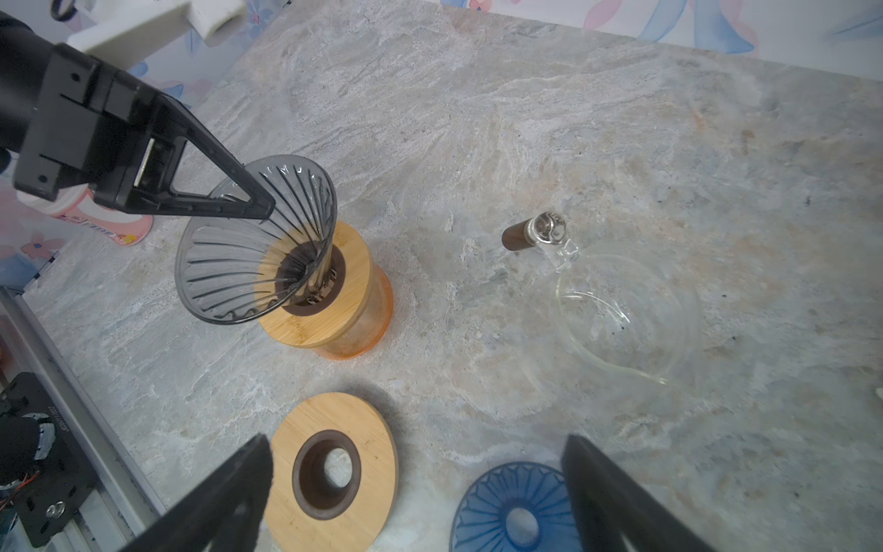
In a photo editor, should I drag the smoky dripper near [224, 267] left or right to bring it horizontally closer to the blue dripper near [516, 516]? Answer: right
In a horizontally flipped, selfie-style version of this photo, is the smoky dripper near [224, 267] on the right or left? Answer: right
